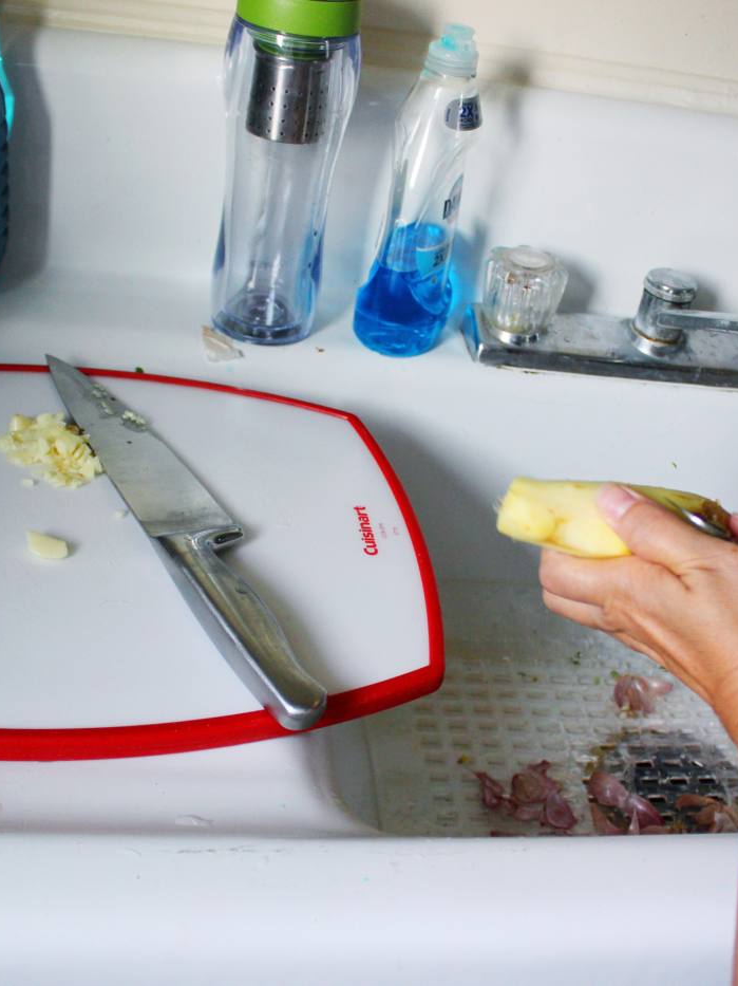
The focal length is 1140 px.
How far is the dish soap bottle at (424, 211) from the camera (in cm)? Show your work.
Edge pixels: (468, 27), (390, 356)
True span ≈ 22.7 cm
Apparent span = √((468 − 390)² + (356 − 27)²) = 338 px
Distance from the camera = focal length × true span ÷ apparent span = 1140 × 22.7 ÷ 338 = 76.6 cm
